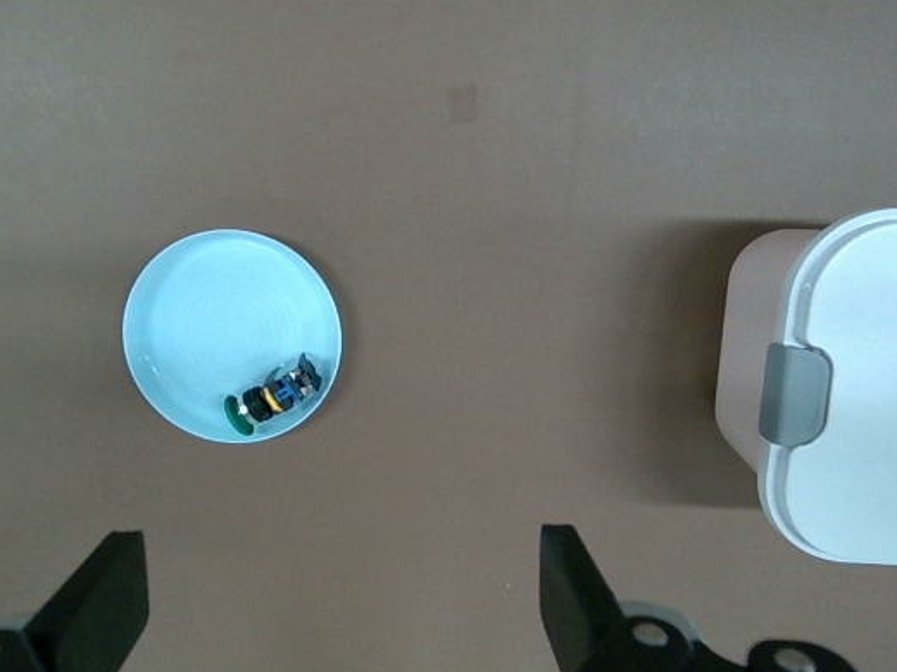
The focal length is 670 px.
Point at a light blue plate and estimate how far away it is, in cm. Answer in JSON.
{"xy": [225, 305], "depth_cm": 57.2}
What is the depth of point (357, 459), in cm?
59.4
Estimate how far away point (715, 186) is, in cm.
54.8
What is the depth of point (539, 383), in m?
0.579
